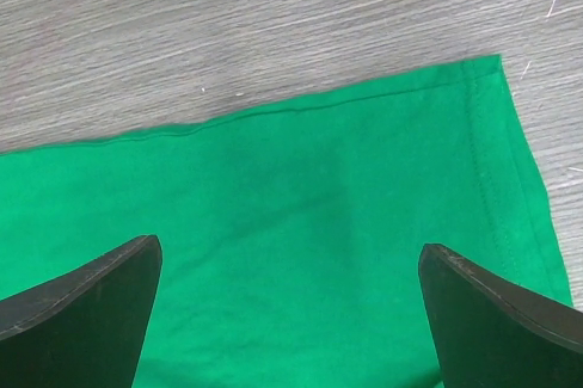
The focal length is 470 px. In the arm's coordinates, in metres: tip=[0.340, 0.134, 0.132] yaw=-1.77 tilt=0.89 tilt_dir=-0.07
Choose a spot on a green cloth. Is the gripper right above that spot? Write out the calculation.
Green cloth: at (287, 371)
Spot straight below the gripper: (321, 231)
Offset right in the picture ~ -0.019 m
Offset up in the picture ~ -0.081 m
Picture right, in the arm's axes = (cos(yaw), sin(yaw)) = (cos(-1.77), sin(-1.77)) = (-0.198, -0.980)
Picture up, in the arm's axes = (-sin(yaw), cos(yaw)) = (0.980, -0.198)
Move = offset right * picture right + offset up * picture up = -0.019 * (-0.198, -0.980) + (-0.081) * (0.980, -0.198) = (-0.076, 0.035) m
Goal = tip + move = (0.340, 0.134) + (-0.076, 0.035) = (0.264, 0.169) m
Length of the move = sqrt((-0.076)**2 + 0.035**2) = 0.084 m
Lined up (within 0.02 m)? 0.084 >= 0.02, so no
